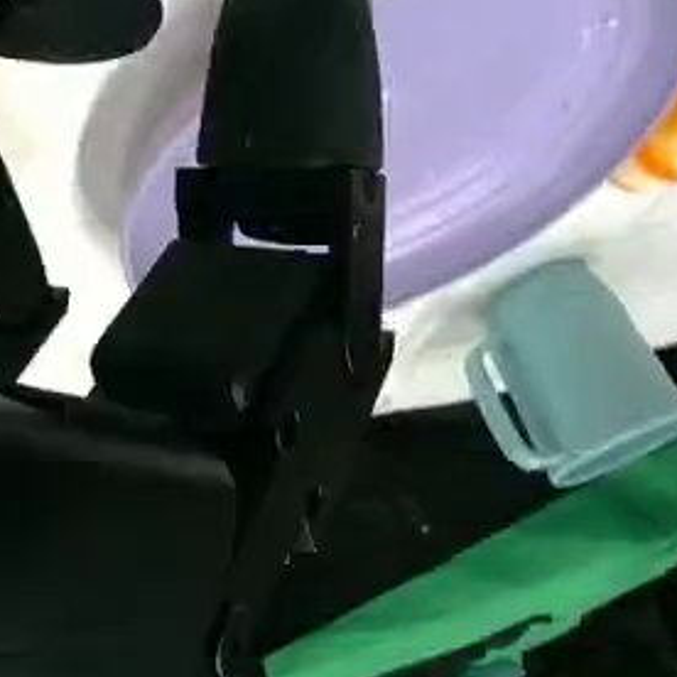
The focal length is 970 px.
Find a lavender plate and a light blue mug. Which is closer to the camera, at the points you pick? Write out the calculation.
Lavender plate: at (535, 42), depth ≈ 31.0 cm
Light blue mug: at (575, 396), depth ≈ 45.2 cm
Compare the depths: 31.0 < 45.2
Closer to the camera: lavender plate
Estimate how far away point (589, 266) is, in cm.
51.9
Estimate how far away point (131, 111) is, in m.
0.270
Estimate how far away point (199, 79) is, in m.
0.270
